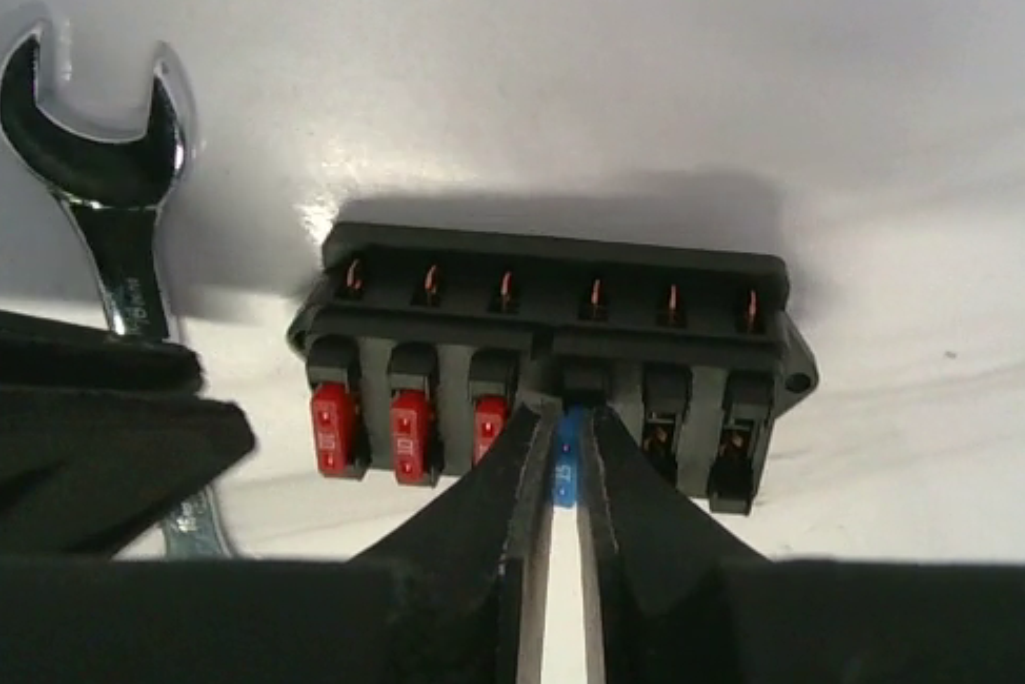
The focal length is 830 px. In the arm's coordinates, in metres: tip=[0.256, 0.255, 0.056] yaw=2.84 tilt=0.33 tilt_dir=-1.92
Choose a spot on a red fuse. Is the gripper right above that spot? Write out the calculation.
Red fuse: pixel (413, 413)
Going straight down, the gripper lands at: (550, 393)
Error right in the picture ≈ -0.026 m
Error up in the picture ≈ -0.002 m
Picture right, in the arm's axes = (cos(yaw), sin(yaw)) = (cos(2.84), sin(2.84)) = (-0.955, 0.297)
Picture up, in the arm's axes = (-sin(yaw), cos(yaw)) = (-0.297, -0.955)
Move = error right × picture right + error up × picture up = -0.026 × (-0.955, 0.297) + (-0.002) × (-0.297, -0.955) = (0.025, -0.006) m
Goal = tip + move = (0.256, 0.255) + (0.025, -0.006) = (0.281, 0.249) m
Length of the move = √(0.025² + (-0.006)²) = 0.026 m
Lined up (within 0.02 m)? 0.026 ≥ 0.02, so no
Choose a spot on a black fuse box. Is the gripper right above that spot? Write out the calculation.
Black fuse box: pixel (455, 327)
Going straight down, the gripper lands at: (550, 393)
Error right in the picture ≈ -0.017 m
Error up in the picture ≈ 0.011 m
Picture right, in the arm's axes = (cos(yaw), sin(yaw)) = (cos(2.84), sin(2.84)) = (-0.955, 0.297)
Picture up, in the arm's axes = (-sin(yaw), cos(yaw)) = (-0.297, -0.955)
Move = error right × picture right + error up × picture up = -0.017 × (-0.955, 0.297) + 0.011 × (-0.297, -0.955) = (0.013, -0.016) m
Goal = tip + move = (0.256, 0.255) + (0.013, -0.016) = (0.269, 0.239) m
Length of the move = √(0.013² + (-0.016)²) = 0.021 m
Lined up (within 0.02 m)? 0.021 ≥ 0.02, so no
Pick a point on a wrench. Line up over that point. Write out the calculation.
Wrench: pixel (108, 186)
Going straight down, the gripper lands at: (550, 393)
Error right in the picture ≈ -0.086 m
Error up in the picture ≈ 0.033 m
Picture right, in the arm's axes = (cos(yaw), sin(yaw)) = (cos(2.84), sin(2.84)) = (-0.955, 0.297)
Picture up, in the arm's axes = (-sin(yaw), cos(yaw)) = (-0.297, -0.955)
Move = error right × picture right + error up × picture up = -0.086 × (-0.955, 0.297) + 0.033 × (-0.297, -0.955) = (0.072, -0.057) m
Goal = tip + move = (0.256, 0.255) + (0.072, -0.057) = (0.328, 0.198) m
Length of the move = √(0.072² + (-0.057)²) = 0.092 m
Lined up before moving (within 0.02 m)? 0.092 ≥ 0.02, so no
